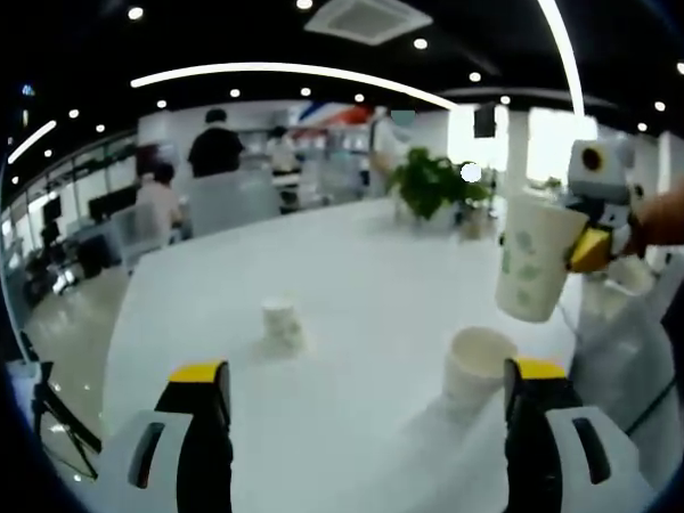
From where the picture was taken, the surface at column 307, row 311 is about 449 millimeters away.
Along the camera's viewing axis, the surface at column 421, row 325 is 393 millimeters out.
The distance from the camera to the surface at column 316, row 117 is 4904 millimeters.
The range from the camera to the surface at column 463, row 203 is 791 millimeters.
